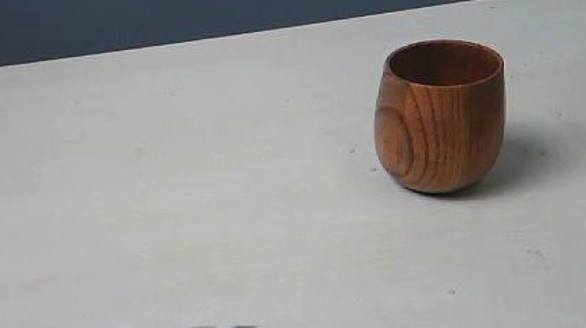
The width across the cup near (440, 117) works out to 0.08m.
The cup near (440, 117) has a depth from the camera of 0.41m.
